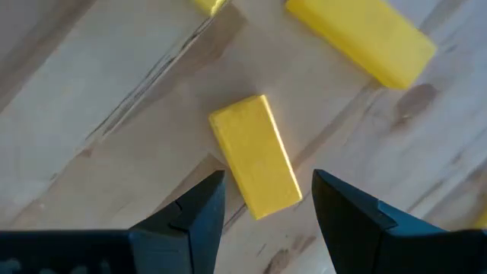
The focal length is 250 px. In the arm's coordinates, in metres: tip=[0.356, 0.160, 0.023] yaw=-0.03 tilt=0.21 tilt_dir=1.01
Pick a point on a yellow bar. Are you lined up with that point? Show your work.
Yellow bar: pixel (255, 155)
Going straight down, the gripper lands at: (265, 168)
Offset right in the image ≈ -0.005 m
Offset up in the image ≈ 0.007 m
Image right, in the arm's axes = (cos(yaw), sin(yaw)) = (cos(-0.03), sin(-0.03)) = (1.000, -0.030)
Image up, in the arm's axes = (-sin(yaw), cos(yaw)) = (0.030, 1.000)
Move = offset right × image right + offset up × image up = -0.005 × (1.000, -0.030) + 0.007 × (0.030, 1.000) = (-0.005, 0.007) m
Goal = tip + move = (0.356, 0.160) + (-0.005, 0.007) = (0.351, 0.167) m
Distance to move = √((-0.005)² + 0.007²) = 0.009 m
Lined up (within 0.02 m)? 0.009 < 0.02, so yes
